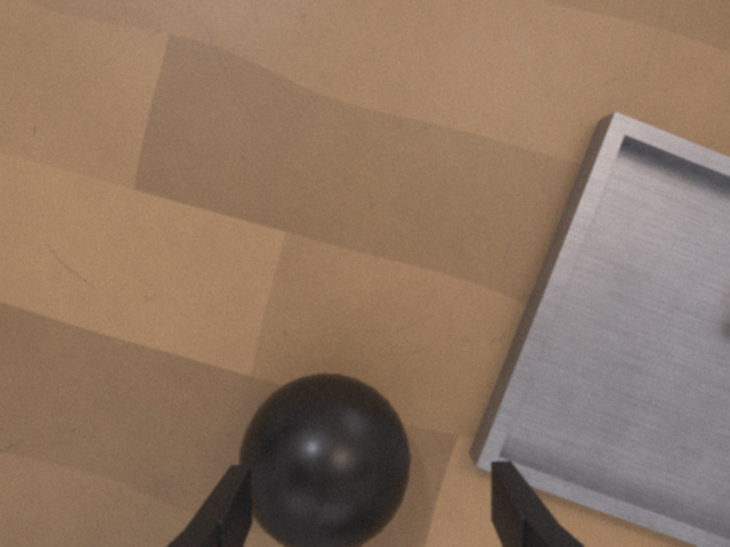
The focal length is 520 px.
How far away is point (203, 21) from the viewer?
0.19 m

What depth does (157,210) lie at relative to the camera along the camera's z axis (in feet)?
0.64

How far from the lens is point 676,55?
0.20 meters

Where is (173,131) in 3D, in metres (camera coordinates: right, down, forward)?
(-0.071, -0.053, 0.193)

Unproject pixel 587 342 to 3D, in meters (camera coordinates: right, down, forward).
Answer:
(0.086, 0.027, 0.200)

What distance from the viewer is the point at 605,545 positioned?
20.7 centimetres

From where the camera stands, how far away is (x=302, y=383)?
0.17m

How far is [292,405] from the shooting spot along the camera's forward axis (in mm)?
158

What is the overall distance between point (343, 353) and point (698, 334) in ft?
0.45

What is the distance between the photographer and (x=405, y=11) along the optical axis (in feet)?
0.64

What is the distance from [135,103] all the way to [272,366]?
4.37 inches

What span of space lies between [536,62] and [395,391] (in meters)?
0.14

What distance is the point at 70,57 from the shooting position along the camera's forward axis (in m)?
0.19

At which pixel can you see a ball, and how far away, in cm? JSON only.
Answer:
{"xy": [325, 462], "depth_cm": 14.6}

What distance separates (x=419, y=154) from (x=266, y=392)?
0.11 meters
